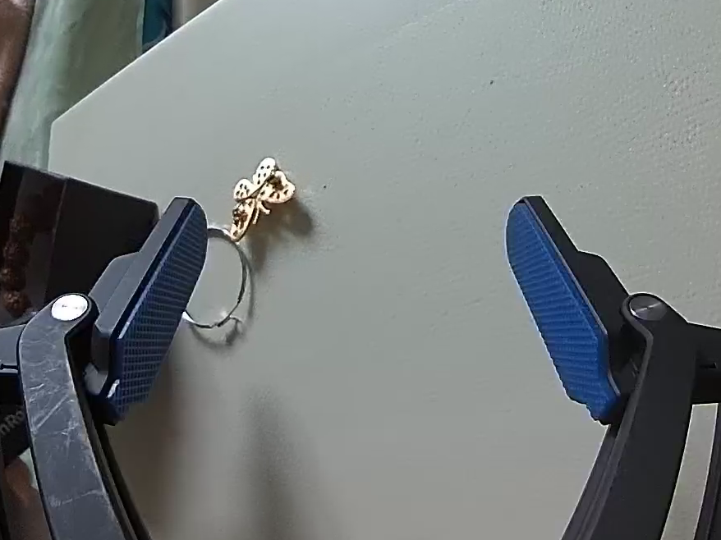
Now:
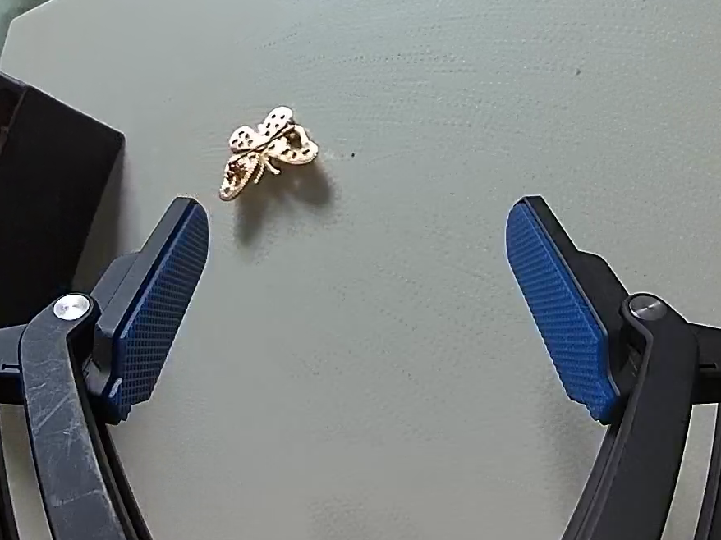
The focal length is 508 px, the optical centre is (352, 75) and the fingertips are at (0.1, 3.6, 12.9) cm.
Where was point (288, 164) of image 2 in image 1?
[275, 204]
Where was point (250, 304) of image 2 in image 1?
[264, 323]
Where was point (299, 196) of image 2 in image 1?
[290, 229]
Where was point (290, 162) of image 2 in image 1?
[276, 202]
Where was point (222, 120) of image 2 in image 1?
[226, 176]
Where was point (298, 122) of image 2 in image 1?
[280, 168]
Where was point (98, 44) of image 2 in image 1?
[126, 132]
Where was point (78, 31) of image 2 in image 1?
[108, 124]
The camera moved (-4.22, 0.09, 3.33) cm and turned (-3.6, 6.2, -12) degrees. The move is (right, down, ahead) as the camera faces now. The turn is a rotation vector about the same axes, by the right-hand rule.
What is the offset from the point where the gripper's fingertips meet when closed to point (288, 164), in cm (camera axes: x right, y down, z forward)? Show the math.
Same point in image 1: (275, 204)
Lens distortion: small
Without the rotation = (275, 204) rotated by (3.6, -6.2, 12) degrees = (197, 149)
Shift in x = 197 - 288 = -91 px
Pixels from centre = 197 - 352 = -155 px
Depth = (focal length * move right - pixels from centre * move ahead) / shift = (508 * (-4.22) - (-155) * 3.33) / (-91) = (-2143.76 - (-516.15)) / (-91) = -1627.61 / (-91) = 17.9 cm
Right of the camera = (x - centre x) * depth / focal length = (288 - 352) * 17.9 / 508 = -2.3 cm
Down from the camera = (y - centre y) * depth / focal length = (164 - 75) * 17.9 / 508 = 3.1 cm
Offset = (right, down, depth) - fingertips = (-2.3, 3.1, 17.9) - (0.1, 3.6, 12.9) = (-2.4, -0.5, 5.0) cm
Between the fingers? no
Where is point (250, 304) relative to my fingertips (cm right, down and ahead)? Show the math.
Same point in image 1: (264, 323)
Lens distortion: too large to triangulate
Depth ~ 16.5 cm
Right of the camera ~ -3.6 cm
Down from the camera ~ 8.1 cm
Offset = (right, down, depth) - fingertips = (-3.6, 8.1, 16.5) - (0.1, 3.6, 12.9) = (-3.7, 4.5, 3.6) cm
Between the fingers? no
